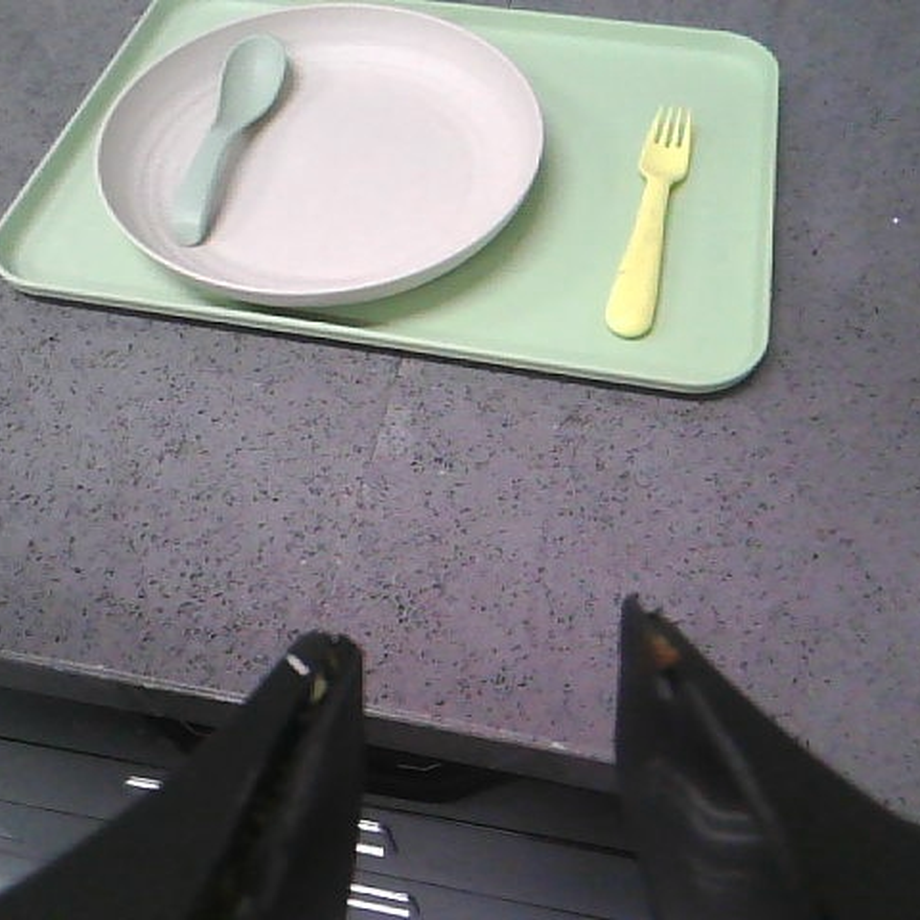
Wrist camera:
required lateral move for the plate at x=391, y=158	left
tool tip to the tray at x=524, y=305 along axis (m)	0.348
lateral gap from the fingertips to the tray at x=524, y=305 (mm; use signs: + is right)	22
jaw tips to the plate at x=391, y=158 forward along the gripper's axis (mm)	434
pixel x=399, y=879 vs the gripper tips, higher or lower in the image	lower
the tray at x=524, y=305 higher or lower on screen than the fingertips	higher
